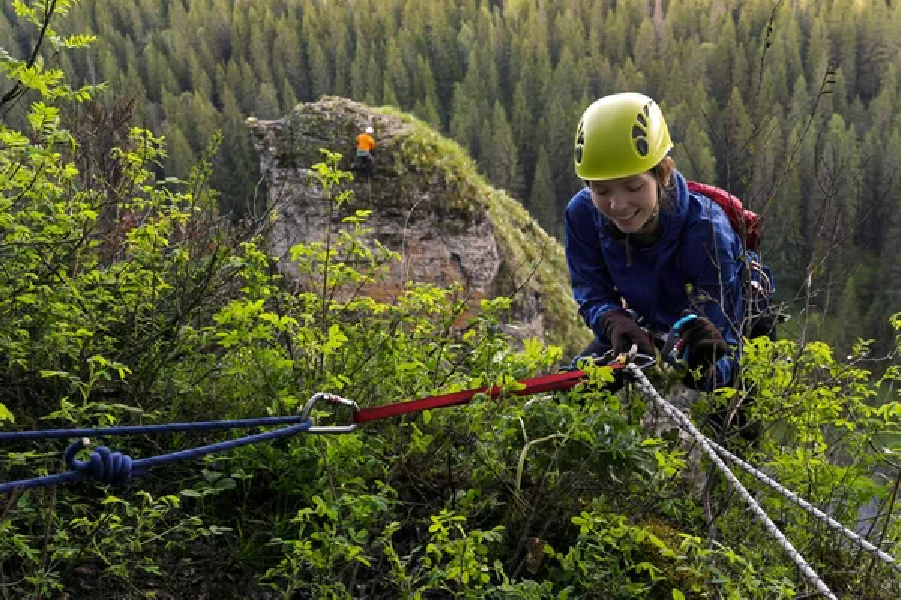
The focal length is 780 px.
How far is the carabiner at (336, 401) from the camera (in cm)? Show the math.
Edge pixels: (301, 411), (360, 411)
True size ~ 18.0 cm
Apparent size = 360 - 301 = 59 px
Distance from the camera = focal length * true size / apparent size = 780 * 18.0 / 59 = 238.0 cm
